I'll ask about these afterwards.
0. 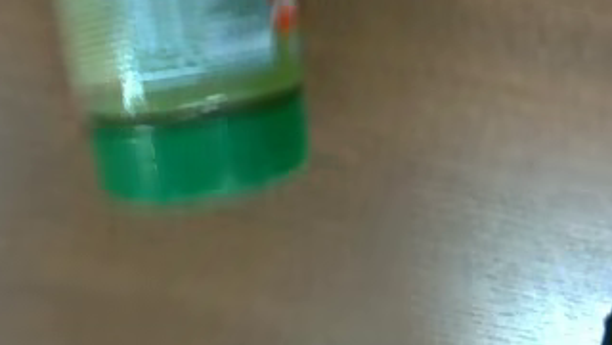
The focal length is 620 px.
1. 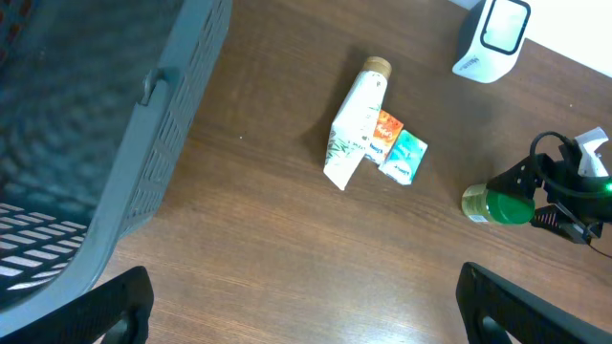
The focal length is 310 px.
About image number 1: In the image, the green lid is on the right.
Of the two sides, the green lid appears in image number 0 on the left.
